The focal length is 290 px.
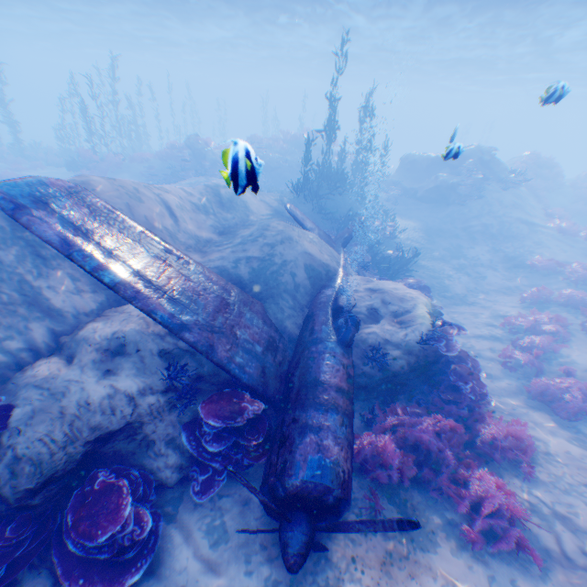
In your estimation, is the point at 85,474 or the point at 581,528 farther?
the point at 581,528

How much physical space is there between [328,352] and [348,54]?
42599 millimetres

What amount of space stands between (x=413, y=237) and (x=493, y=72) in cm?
3712

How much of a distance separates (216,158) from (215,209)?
13.9 meters

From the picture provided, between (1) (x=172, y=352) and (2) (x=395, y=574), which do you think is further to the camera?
(1) (x=172, y=352)

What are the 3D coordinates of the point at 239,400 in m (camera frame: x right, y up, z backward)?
(-1.00, -1.98, -5.45)

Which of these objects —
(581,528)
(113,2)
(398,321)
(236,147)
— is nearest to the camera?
(236,147)

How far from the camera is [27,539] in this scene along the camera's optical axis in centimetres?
398

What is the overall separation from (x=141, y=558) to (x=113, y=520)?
0.91 metres

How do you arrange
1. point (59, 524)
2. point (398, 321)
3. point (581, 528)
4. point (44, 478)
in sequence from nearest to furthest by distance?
point (44, 478) < point (59, 524) < point (581, 528) < point (398, 321)

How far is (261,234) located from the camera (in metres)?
9.42

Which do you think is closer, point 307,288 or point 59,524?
point 59,524

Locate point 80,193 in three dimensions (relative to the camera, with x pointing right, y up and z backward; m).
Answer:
(-4.13, 1.94, -5.68)

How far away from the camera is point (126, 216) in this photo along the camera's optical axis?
619 cm

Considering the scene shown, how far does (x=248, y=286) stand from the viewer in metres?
8.10

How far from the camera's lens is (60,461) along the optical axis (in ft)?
13.8

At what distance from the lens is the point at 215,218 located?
11.1 metres

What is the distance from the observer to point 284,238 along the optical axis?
9148mm

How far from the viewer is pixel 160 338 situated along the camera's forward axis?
20.3 ft

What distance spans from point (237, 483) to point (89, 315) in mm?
4824

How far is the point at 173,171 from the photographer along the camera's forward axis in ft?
68.1

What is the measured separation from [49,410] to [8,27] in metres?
61.0

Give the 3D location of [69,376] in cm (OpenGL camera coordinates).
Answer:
(-394, -146, -515)
